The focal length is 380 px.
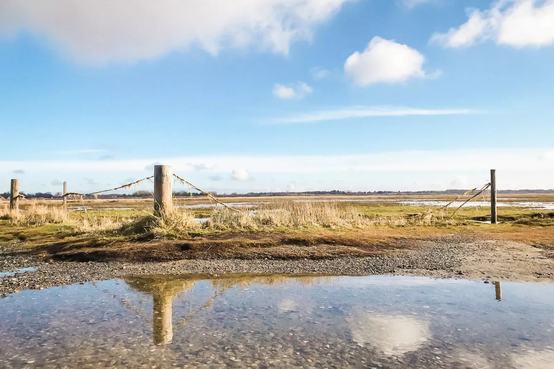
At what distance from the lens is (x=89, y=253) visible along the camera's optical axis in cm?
1276

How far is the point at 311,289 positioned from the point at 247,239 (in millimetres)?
6283

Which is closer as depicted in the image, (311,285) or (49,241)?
(311,285)

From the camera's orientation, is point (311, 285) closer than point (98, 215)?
Yes

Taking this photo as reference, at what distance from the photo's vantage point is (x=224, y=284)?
923 centimetres

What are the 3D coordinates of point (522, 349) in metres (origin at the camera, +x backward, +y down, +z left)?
(-5.35, 2.32, -3.45)

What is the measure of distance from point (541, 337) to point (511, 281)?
12.5 ft

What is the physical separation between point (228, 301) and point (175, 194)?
10447 millimetres

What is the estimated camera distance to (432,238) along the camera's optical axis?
16172mm

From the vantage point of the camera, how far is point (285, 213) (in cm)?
2016

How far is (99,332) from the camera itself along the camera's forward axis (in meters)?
6.03

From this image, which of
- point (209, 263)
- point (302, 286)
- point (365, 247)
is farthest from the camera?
point (365, 247)

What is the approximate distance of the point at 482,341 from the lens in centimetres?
565

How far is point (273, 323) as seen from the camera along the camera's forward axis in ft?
21.1

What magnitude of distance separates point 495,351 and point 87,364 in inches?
216

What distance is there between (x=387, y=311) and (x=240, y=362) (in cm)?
321

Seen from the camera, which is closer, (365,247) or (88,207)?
(365,247)

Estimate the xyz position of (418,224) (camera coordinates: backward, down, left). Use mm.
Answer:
(-20750, 2195, -7734)

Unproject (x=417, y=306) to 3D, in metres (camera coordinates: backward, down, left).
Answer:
(-7.30, 2.34, -2.71)

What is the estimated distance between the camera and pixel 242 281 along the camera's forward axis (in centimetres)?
951

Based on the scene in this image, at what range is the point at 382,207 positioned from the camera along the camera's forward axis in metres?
39.0

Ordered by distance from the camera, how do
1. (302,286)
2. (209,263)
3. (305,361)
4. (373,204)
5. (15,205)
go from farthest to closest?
(373,204), (15,205), (209,263), (302,286), (305,361)

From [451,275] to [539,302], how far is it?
250 centimetres
